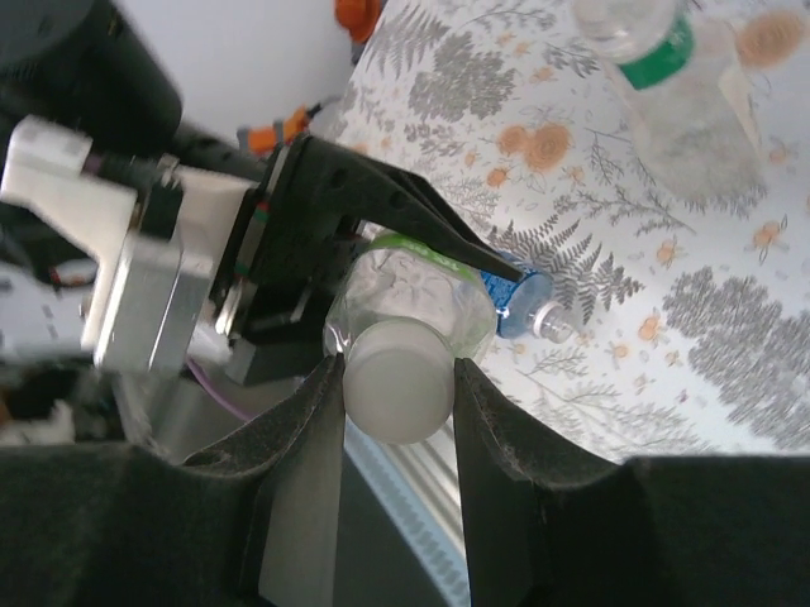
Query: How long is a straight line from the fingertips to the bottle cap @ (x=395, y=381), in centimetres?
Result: Around 1.3 centimetres to the bottle cap @ (x=395, y=381).
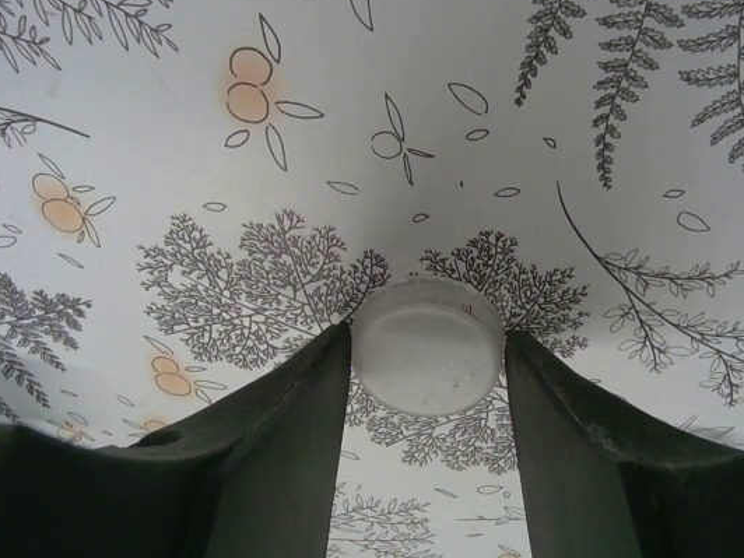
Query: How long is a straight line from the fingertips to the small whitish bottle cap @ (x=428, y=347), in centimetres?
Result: Around 1.1 centimetres to the small whitish bottle cap @ (x=428, y=347).
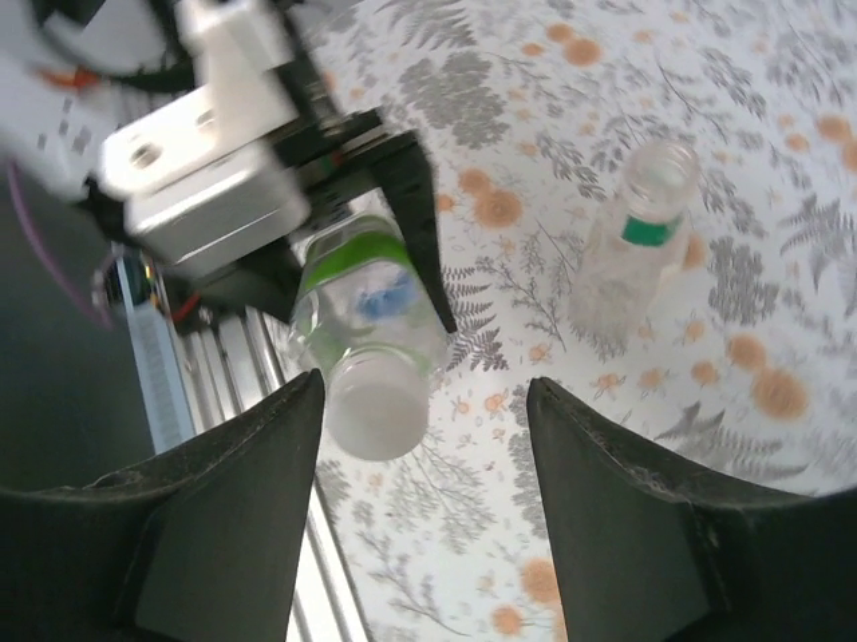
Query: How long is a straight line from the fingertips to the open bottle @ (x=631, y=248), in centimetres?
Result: Around 23.2 centimetres to the open bottle @ (x=631, y=248).
